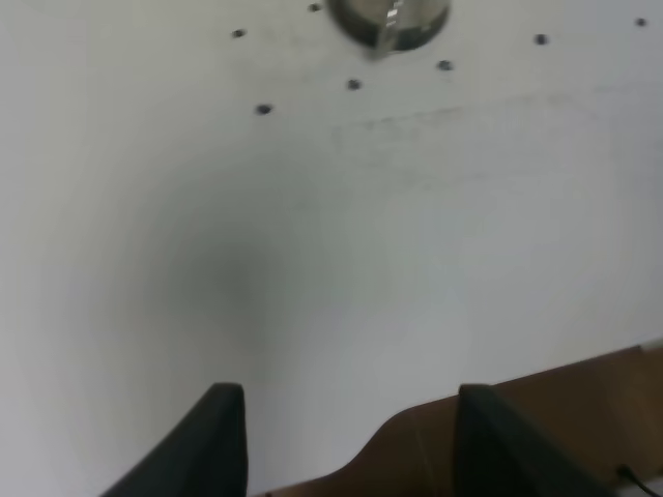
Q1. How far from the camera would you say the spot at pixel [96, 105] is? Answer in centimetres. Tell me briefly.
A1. The spot at pixel [96, 105] sits about 43.2cm away.

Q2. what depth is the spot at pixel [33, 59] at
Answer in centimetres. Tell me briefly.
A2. Roughly 43.8cm from the viewpoint.

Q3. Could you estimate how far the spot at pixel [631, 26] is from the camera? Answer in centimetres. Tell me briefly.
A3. It's about 51.5cm away.

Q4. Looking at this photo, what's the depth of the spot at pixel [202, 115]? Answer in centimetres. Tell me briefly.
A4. About 43.9cm.

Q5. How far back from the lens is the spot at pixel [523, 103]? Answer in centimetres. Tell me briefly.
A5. Roughly 47.7cm.

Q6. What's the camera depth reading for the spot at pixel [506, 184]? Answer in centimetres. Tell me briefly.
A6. It's about 44.8cm away.

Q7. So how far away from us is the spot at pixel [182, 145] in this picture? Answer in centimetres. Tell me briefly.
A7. Roughly 42.9cm from the viewpoint.

